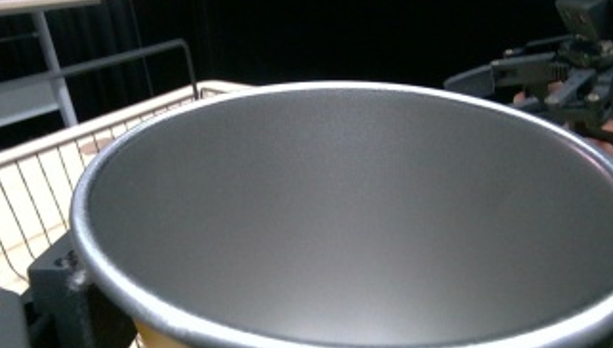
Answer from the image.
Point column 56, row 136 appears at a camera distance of 47.8 cm.
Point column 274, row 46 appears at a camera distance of 143.7 cm.
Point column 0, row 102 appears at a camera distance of 172.4 cm.
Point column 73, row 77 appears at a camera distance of 212.5 cm.
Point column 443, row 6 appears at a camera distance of 106.6 cm.
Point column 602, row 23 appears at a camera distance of 28.3 cm.
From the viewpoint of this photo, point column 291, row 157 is 9.1 cm away.
